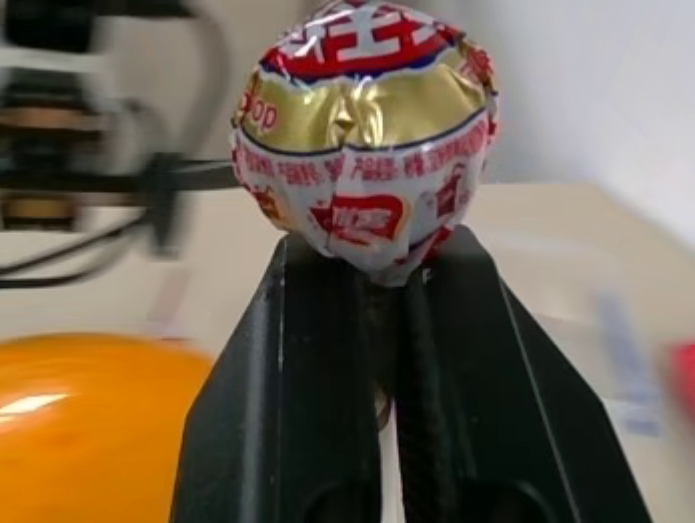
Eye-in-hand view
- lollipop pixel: (367, 139)
